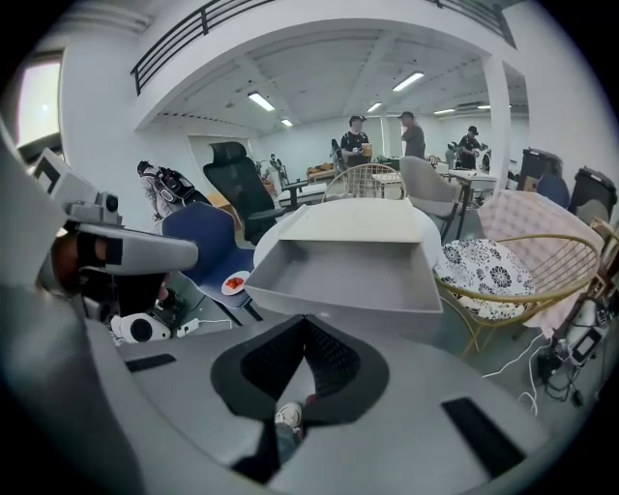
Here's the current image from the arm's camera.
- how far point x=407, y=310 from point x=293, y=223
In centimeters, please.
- roughly 24 centimeters
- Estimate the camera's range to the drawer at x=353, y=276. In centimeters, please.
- roughly 23 centimeters
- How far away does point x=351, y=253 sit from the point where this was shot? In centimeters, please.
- roughly 25 centimeters
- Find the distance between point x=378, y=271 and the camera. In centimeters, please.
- roughly 23 centimeters
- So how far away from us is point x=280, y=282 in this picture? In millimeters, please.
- roughly 262 millimeters
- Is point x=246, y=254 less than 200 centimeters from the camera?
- yes
